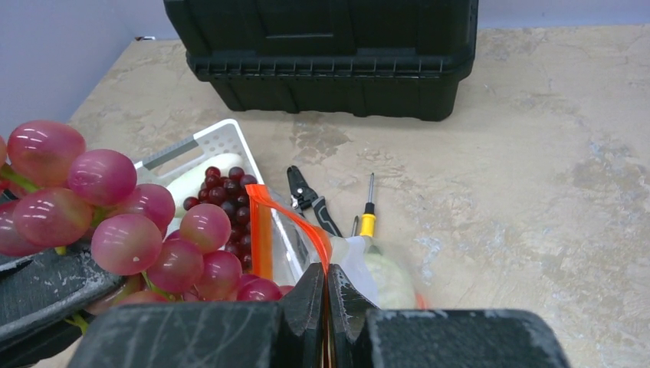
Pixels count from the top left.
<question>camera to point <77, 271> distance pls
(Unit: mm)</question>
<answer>110</answer>
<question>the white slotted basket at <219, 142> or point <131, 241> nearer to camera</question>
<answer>point <131, 241></answer>
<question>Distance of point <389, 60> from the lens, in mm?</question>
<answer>411</answer>
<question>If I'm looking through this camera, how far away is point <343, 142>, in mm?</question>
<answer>516</answer>
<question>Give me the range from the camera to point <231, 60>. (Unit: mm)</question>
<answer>479</answer>
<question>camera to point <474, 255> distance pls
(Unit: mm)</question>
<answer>389</answer>
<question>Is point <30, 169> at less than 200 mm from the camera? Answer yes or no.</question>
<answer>Yes.</answer>
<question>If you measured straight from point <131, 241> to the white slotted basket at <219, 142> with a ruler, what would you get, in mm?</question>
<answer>414</answer>
